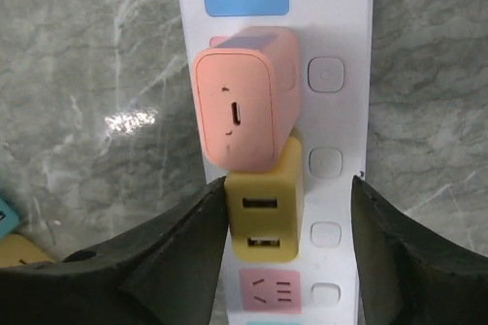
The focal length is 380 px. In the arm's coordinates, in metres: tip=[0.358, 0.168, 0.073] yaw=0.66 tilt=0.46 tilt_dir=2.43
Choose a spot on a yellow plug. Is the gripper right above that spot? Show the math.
Yellow plug: pixel (266, 201)
Where the gripper would land: (288, 188)
Error right in the picture ≈ -0.006 m
Error up in the picture ≈ 0.004 m
Picture right, in the arm's axes = (cos(yaw), sin(yaw)) = (cos(0.66), sin(0.66)) = (0.790, 0.613)
Picture up, in the arm's axes = (-sin(yaw), cos(yaw)) = (-0.613, 0.790)
Move = error right × picture right + error up × picture up = -0.006 × (0.790, 0.613) + 0.004 × (-0.613, 0.790) = (-0.007, -0.001) m
Goal = tip + move = (0.358, 0.168) + (-0.007, -0.001) = (0.351, 0.167) m
Length of the move = √((-0.007)² + (-0.001)²) = 0.007 m
Lined up (within 0.02 m)? 0.007 < 0.02, so yes
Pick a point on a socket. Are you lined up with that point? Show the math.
Socket: pixel (270, 290)
Where the gripper would land: (288, 188)
Error right in the picture ≈ -0.017 m
Error up in the picture ≈ -0.087 m
Picture right, in the arm's axes = (cos(yaw), sin(yaw)) = (cos(0.66), sin(0.66)) = (0.790, 0.613)
Picture up, in the arm's axes = (-sin(yaw), cos(yaw)) = (-0.613, 0.790)
Move = error right × picture right + error up × picture up = -0.017 × (0.790, 0.613) + (-0.087) × (-0.613, 0.790) = (0.040, -0.079) m
Goal = tip + move = (0.358, 0.168) + (0.040, -0.079) = (0.398, 0.089) m
Length of the move = √(0.040² + (-0.079)²) = 0.089 m
Lined up (within 0.02 m)? 0.089 ≥ 0.02, so no
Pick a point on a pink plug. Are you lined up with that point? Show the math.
Pink plug: pixel (244, 77)
Where the gripper would land: (288, 188)
Error right in the picture ≈ -0.010 m
Error up in the picture ≈ 0.049 m
Picture right, in the arm's axes = (cos(yaw), sin(yaw)) = (cos(0.66), sin(0.66)) = (0.790, 0.613)
Picture up, in the arm's axes = (-sin(yaw), cos(yaw)) = (-0.613, 0.790)
Move = error right × picture right + error up × picture up = -0.010 × (0.790, 0.613) + 0.049 × (-0.613, 0.790) = (-0.038, 0.033) m
Goal = tip + move = (0.358, 0.168) + (-0.038, 0.033) = (0.320, 0.201) m
Length of the move = √((-0.038)² + 0.033²) = 0.050 m
Lined up (within 0.02 m)? 0.050 ≥ 0.02, so no
